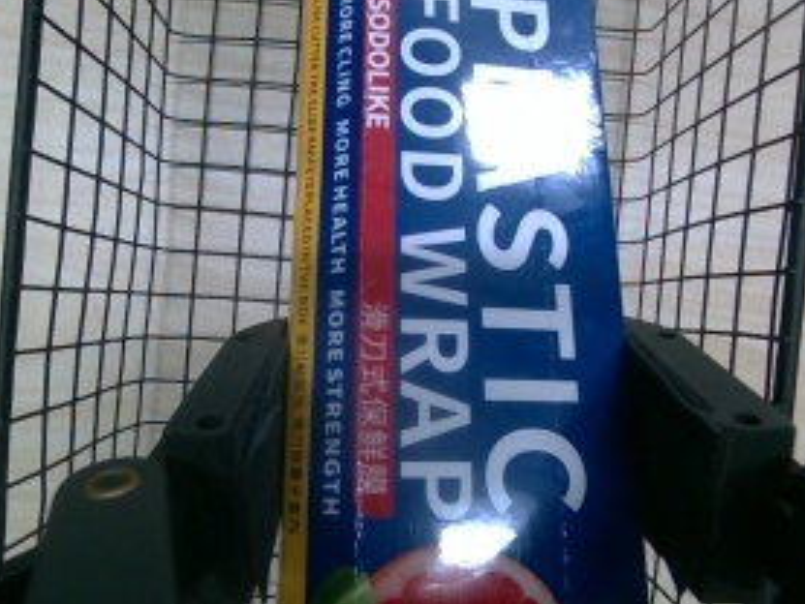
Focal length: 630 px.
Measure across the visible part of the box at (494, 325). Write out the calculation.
Physical size ≈ 4.4 cm
Opposite edges: (292, 325), (620, 325)
Size in the image = 620 - 292 = 328 px
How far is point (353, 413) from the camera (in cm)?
7.9
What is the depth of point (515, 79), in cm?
9.2
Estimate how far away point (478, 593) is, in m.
0.073
